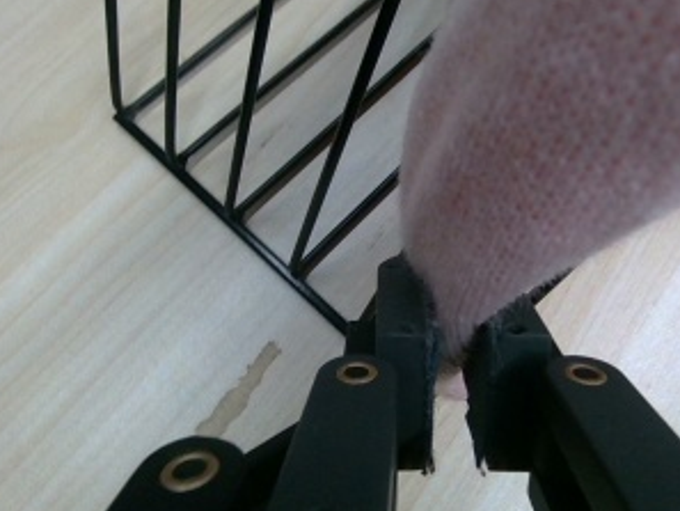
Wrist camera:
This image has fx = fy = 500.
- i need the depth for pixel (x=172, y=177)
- Approximately 19.6 cm
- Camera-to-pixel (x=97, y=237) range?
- Approximately 19.0 cm
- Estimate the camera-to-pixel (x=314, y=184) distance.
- Approximately 19.4 cm
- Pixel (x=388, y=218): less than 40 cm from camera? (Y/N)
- Y
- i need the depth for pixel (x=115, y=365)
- Approximately 17.6 cm
